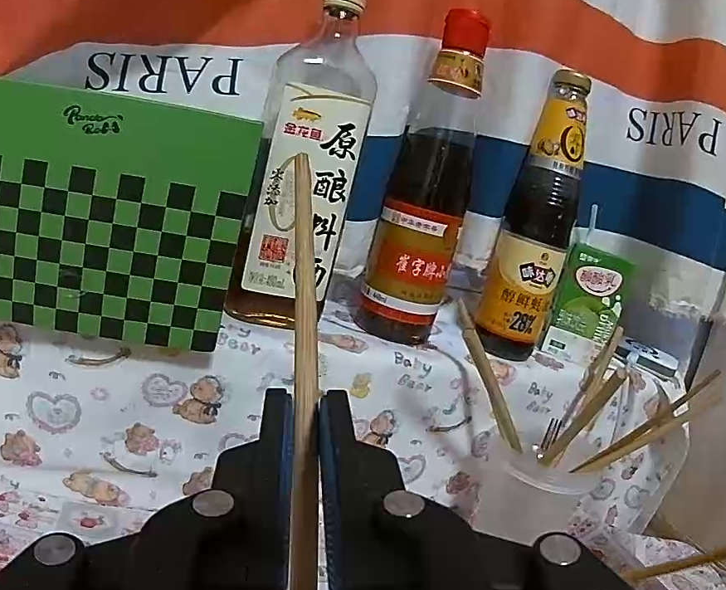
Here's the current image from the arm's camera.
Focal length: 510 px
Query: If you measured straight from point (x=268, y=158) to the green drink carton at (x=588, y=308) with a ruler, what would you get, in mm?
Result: 321mm
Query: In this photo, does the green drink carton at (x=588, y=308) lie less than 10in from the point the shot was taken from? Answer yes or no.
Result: No.
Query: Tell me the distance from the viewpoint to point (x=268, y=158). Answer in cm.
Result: It's about 30.9cm away.
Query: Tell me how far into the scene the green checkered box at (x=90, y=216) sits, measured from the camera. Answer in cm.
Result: 23.0cm from the camera.
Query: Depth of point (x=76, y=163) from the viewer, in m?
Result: Looks like 0.218m.
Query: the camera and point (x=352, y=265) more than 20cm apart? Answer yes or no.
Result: Yes.
